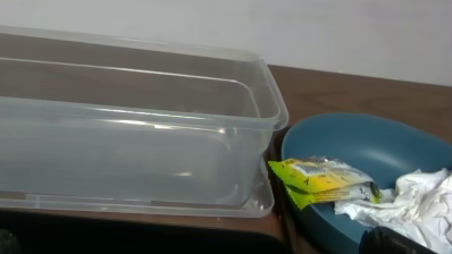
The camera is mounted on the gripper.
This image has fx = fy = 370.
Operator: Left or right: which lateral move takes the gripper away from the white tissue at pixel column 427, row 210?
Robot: Left.
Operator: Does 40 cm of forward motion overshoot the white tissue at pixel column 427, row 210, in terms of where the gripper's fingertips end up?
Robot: Yes.
